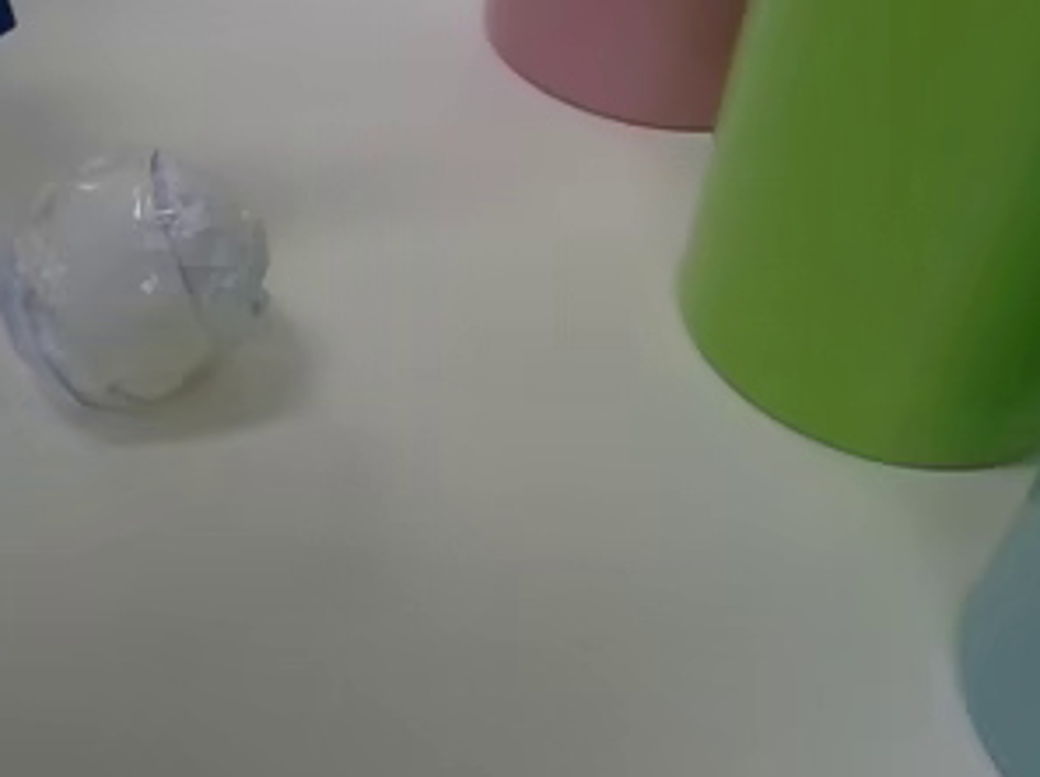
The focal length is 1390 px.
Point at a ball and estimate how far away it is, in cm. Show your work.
Pixel: (138, 285)
Endpoints: (43, 374), (226, 191)
Size in pixels = √((226 − 43)² + (374 − 191)²) = 259 px
True size ≈ 7.3 cm
Depth = focal length × true size ÷ size in pixels = 1390 × 7.3 ÷ 259 = 39.2 cm
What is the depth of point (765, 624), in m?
0.394
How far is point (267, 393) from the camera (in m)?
0.427
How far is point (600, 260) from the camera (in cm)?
49.9
